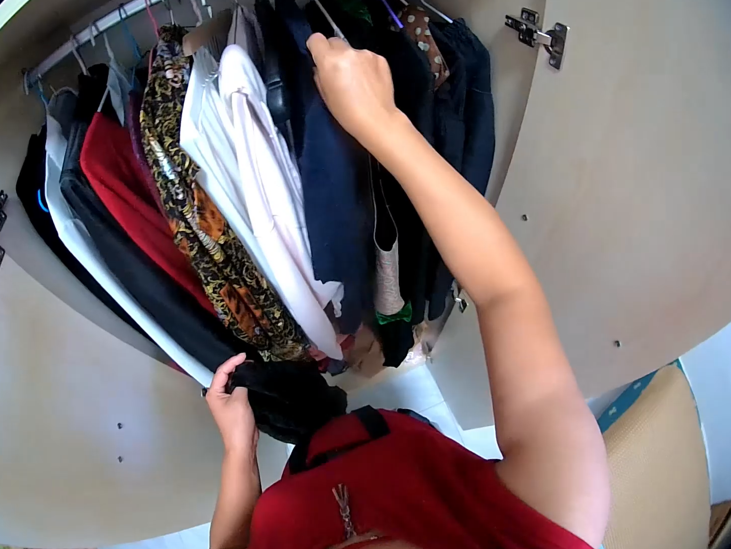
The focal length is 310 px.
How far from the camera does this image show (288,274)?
52.1cm

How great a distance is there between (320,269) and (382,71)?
340mm

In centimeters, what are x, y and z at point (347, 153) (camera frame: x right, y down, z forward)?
(-2.2, -15.6, 38.0)

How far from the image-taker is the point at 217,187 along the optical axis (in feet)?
1.201

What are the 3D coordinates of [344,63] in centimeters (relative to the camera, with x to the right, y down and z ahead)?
(-1.7, -20.3, 24.9)

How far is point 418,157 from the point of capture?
28.3 centimetres

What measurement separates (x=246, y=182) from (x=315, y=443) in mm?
393

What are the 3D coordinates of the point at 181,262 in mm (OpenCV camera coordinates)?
(-283, -14, 419)

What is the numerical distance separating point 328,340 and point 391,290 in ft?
0.707

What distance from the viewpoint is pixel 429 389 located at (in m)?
1.466

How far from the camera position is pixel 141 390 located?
492mm

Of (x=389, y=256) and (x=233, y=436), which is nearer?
(x=233, y=436)

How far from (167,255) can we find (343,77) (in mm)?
355

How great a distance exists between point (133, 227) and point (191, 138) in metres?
0.160

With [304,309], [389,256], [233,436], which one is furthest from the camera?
[304,309]

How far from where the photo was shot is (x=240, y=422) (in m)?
0.357

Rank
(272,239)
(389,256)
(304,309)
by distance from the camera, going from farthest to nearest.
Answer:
(304,309) → (389,256) → (272,239)

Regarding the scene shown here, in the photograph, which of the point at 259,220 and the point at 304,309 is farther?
the point at 304,309

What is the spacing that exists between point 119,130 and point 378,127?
1.276ft

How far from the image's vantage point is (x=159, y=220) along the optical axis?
1.228 feet

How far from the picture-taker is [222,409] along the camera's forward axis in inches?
14.15

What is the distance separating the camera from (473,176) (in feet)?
1.679
